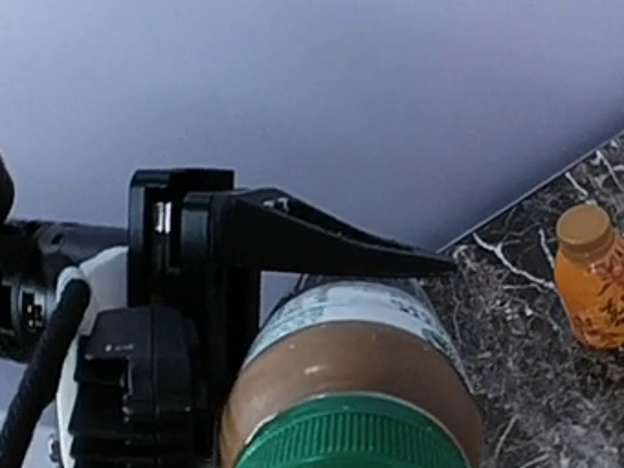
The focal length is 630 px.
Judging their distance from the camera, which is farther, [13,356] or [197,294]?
[13,356]

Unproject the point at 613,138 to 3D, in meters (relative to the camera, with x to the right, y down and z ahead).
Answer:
(0.324, -0.100, 0.617)

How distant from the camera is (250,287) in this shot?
0.632 feet

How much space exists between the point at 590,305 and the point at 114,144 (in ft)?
1.366

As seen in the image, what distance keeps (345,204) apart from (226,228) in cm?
45.0

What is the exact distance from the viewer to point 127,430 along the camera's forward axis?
4.41 inches

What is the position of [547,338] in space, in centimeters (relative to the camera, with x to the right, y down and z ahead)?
(19.5, 8.9, 49.5)

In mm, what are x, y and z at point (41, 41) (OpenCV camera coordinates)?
(-229, -158, 478)

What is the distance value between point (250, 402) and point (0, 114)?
0.493 m

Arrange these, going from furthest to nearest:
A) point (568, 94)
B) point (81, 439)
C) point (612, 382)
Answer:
1. point (568, 94)
2. point (612, 382)
3. point (81, 439)

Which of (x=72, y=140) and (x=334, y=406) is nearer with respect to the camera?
(x=334, y=406)

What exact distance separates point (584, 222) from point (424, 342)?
1.110ft

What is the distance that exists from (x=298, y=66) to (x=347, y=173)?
0.121m

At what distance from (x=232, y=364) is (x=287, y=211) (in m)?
0.052

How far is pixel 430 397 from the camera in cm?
9.9

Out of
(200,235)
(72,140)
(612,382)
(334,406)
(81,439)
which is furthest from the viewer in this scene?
(72,140)

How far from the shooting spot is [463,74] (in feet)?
1.929

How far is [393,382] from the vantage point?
100 mm

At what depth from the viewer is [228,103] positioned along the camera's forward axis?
1.796ft

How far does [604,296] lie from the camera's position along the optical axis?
16.17 inches

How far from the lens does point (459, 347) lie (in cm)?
53.4

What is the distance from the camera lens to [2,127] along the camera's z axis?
1.661 feet
